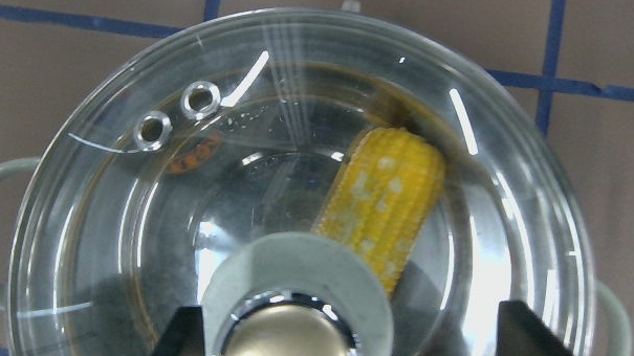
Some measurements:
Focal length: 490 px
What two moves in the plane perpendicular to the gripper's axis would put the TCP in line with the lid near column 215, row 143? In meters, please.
Left: 0.068 meters / up: 0.041 meters.
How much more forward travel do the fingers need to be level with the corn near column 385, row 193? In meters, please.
0.086 meters.
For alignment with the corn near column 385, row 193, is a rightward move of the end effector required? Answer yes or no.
Yes.
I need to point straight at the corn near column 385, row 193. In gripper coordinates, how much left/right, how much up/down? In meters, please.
Right: 0.025 meters / up: 0.021 meters.
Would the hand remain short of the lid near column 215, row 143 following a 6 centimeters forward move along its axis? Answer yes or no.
Yes.
